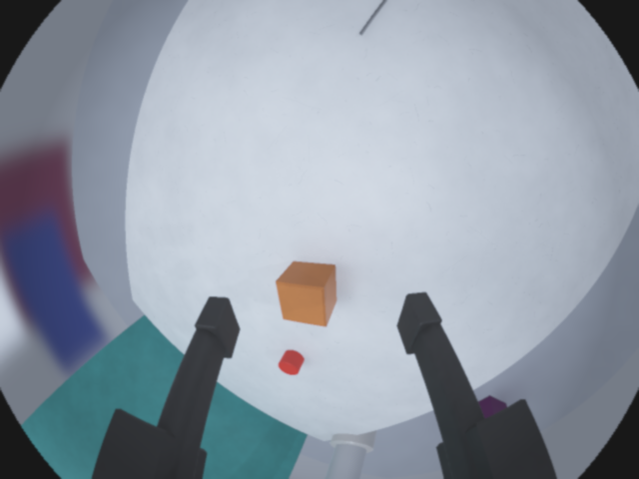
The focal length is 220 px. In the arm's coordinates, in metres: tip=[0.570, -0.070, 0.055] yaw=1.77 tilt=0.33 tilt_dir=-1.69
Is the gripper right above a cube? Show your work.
Cube: at (308, 292)
Where the gripper would land: (351, 241)
Error right in the image: about -0.022 m
Error up in the image: about -0.025 m
Image right, in the arm's axes = (cos(yaw), sin(yaw)) = (cos(1.77), sin(1.77)) = (-0.198, 0.980)
Image up, in the arm's axes = (-sin(yaw), cos(yaw)) = (-0.980, -0.198)
Move = error right * image right + error up * image up = -0.022 * (-0.198, 0.980) + (-0.025) * (-0.980, -0.198) = (0.029, -0.017) m
Target = tip + move = (0.570, -0.070) + (0.029, -0.017) = (0.599, -0.087) m
Distance to move = sqrt(0.029^2 + (-0.017)^2) = 0.034 m
Lined up (within 0.02 m)? 0.034 >= 0.02, so no
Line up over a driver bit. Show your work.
Driver bit: at (372, 17)
Where the gripper would land: (351, 241)
Error right in the image: about 0.018 m
Error up in the image: about 0.170 m
Image right, in the arm's axes = (cos(yaw), sin(yaw)) = (cos(1.77), sin(1.77)) = (-0.198, 0.980)
Image up, in the arm's axes = (-sin(yaw), cos(yaw)) = (-0.980, -0.198)
Move = error right * image right + error up * image up = 0.018 * (-0.198, 0.980) + 0.170 * (-0.980, -0.198) = (-0.170, -0.016) m
Target = tip + move = (0.570, -0.070) + (-0.170, -0.016) = (0.400, -0.086) m
Distance to move = sqrt((-0.170)^2 + (-0.016)^2) = 0.171 m
Lined up before the move (within 0.02 m)? 0.171 >= 0.02, so no
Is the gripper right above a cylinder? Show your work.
Cylinder: at (291, 362)
Where the gripper would land: (351, 241)
Error right in the image: about -0.054 m
Error up in the image: about -0.141 m
Image right, in the arm's axes = (cos(yaw), sin(yaw)) = (cos(1.77), sin(1.77)) = (-0.198, 0.980)
Image up, in the arm's axes = (-sin(yaw), cos(yaw)) = (-0.980, -0.198)
Move = error right * image right + error up * image up = -0.054 * (-0.198, 0.980) + (-0.141) * (-0.980, -0.198) = (0.149, -0.025) m
Target = tip + move = (0.570, -0.070) + (0.149, -0.025) = (0.719, -0.095) m
Distance to move = sqrt(0.149^2 + (-0.025)^2) = 0.151 m
Lined up (within 0.02 m)? 0.151 >= 0.02, so no
